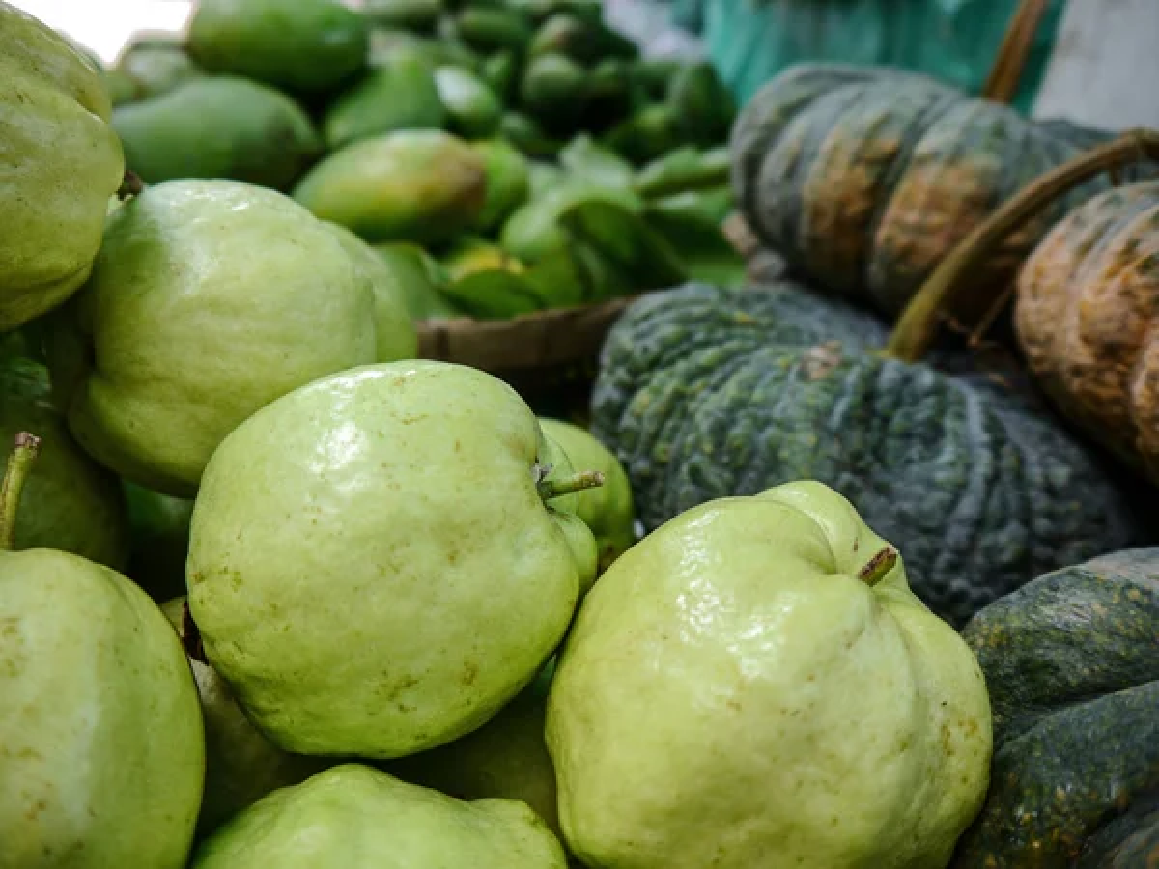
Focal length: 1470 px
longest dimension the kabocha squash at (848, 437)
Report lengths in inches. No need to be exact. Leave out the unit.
8
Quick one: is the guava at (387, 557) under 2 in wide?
no
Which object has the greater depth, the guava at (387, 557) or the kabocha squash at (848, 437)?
kabocha squash
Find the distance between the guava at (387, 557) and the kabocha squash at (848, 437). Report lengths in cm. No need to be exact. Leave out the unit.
20
